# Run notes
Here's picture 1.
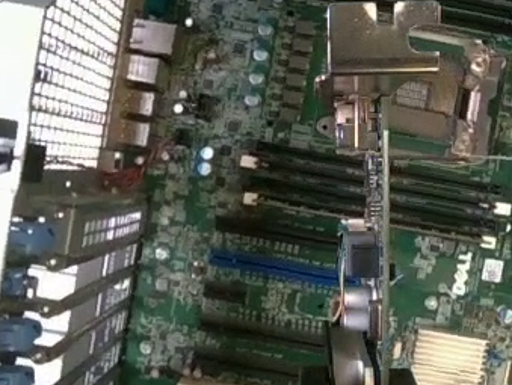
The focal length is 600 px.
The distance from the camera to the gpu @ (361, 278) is 14.6 centimetres.
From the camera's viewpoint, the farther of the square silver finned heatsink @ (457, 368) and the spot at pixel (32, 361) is the square silver finned heatsink @ (457, 368).
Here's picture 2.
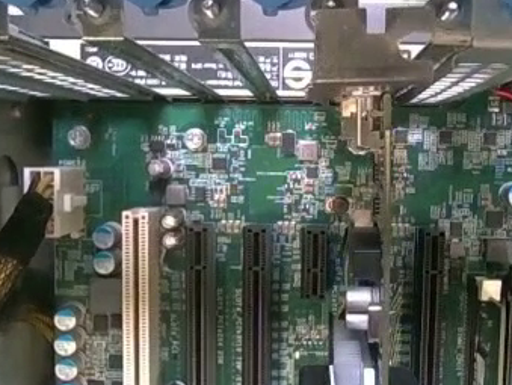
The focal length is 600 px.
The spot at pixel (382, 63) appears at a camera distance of 11.5 centimetres.
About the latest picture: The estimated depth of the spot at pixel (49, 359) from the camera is 23.1 centimetres.
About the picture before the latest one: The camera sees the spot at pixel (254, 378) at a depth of 35.8 centimetres.
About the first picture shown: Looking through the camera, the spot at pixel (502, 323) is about 34.2 centimetres away.
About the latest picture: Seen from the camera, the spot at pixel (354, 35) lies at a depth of 10.6 centimetres.
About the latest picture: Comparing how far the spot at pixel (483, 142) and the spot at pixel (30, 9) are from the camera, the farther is the spot at pixel (483, 142).
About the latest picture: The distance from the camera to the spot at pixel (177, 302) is 21.8 centimetres.
